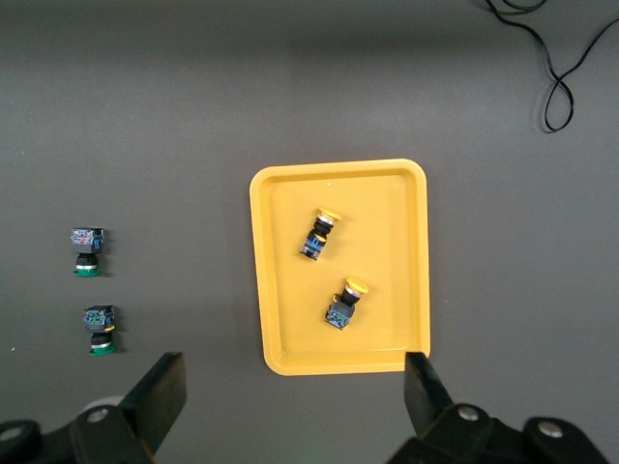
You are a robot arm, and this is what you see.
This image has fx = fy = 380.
Q1. How far off is the yellow tray from whoever took this picture? No need to be exact.
A1. 60 cm

Q2. Tell me how wide the yellow tray is. No need to be exact.
A2. 27 cm

